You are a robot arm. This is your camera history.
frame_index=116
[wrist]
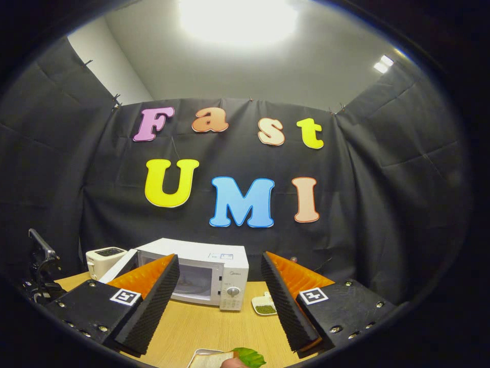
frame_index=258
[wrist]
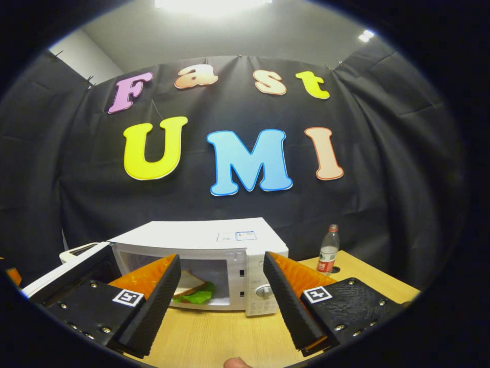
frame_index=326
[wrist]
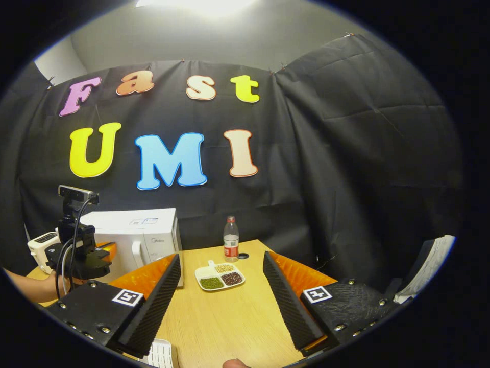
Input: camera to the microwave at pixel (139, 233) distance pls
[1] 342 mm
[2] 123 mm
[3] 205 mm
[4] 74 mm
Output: [1] 342 mm
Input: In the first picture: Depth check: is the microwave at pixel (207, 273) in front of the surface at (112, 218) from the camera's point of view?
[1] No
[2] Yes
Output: [2] Yes
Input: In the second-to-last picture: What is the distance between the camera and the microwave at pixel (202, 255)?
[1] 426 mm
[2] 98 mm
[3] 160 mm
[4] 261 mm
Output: [4] 261 mm
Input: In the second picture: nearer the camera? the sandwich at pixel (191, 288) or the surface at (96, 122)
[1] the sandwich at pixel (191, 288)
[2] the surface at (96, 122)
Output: [1] the sandwich at pixel (191, 288)
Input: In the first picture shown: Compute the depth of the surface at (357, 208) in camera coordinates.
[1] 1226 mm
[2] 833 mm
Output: [2] 833 mm
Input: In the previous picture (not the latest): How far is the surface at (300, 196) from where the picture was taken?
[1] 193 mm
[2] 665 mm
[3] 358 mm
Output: [2] 665 mm
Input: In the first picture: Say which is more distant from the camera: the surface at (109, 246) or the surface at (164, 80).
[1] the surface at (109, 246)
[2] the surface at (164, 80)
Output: [2] the surface at (164, 80)
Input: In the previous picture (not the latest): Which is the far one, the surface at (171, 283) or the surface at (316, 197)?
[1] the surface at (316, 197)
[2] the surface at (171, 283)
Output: [1] the surface at (316, 197)
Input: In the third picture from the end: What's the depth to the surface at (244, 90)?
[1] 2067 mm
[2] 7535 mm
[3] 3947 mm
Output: [1] 2067 mm
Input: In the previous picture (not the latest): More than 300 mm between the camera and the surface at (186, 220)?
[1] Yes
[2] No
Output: [1] Yes
